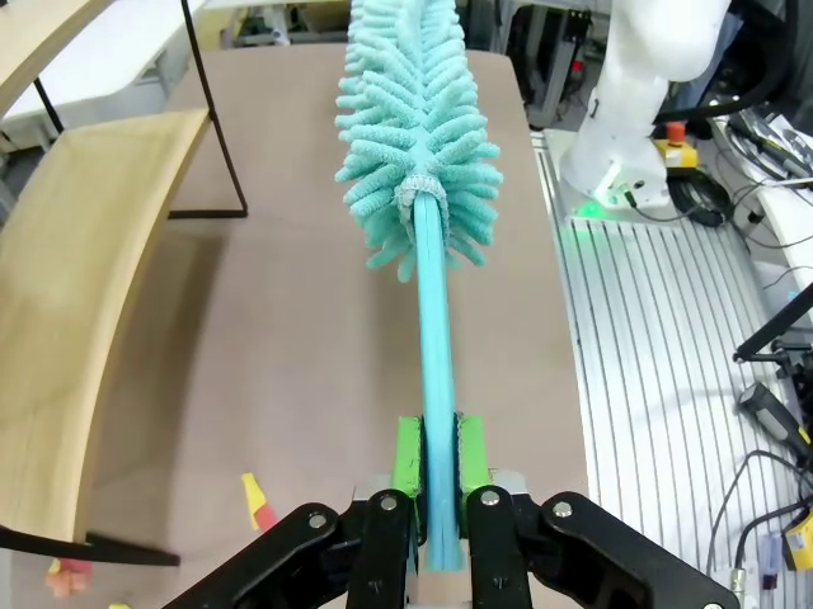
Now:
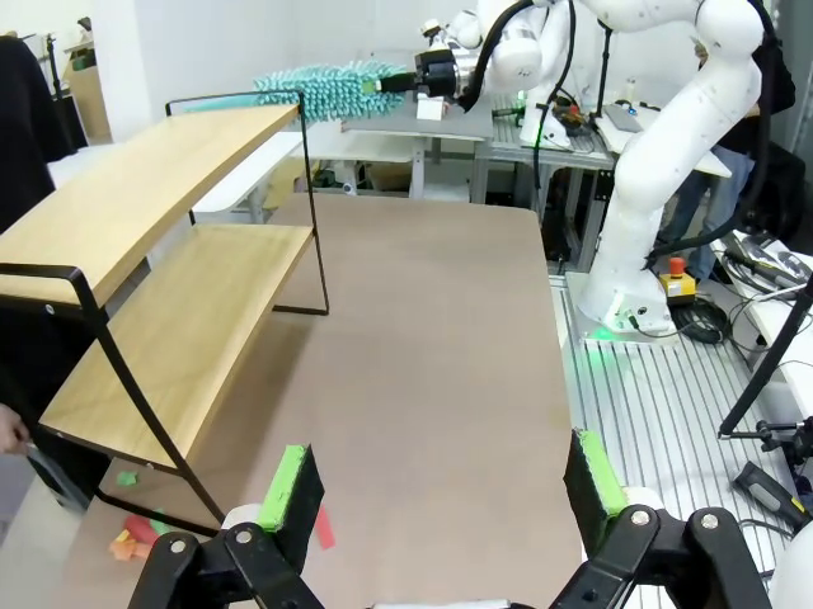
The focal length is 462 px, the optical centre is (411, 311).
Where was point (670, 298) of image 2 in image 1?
[668, 170]
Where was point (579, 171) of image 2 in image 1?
[544, 9]
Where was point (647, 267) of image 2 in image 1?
[649, 135]
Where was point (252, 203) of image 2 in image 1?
[161, 70]
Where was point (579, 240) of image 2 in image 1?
[544, 82]
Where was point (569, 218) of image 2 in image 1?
[531, 58]
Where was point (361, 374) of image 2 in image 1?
[297, 302]
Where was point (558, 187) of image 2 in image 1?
[517, 23]
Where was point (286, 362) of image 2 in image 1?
[199, 293]
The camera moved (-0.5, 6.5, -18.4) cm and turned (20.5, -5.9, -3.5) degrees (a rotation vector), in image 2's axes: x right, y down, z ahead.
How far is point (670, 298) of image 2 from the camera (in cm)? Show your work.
In image 1: (668, 170)
Lens distortion: too large to triangulate
Estimated depth ≈ 95.2 cm
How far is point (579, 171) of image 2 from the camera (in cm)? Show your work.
In image 1: (544, 9)
Lens distortion: too large to triangulate
Estimated depth ≈ 230.7 cm
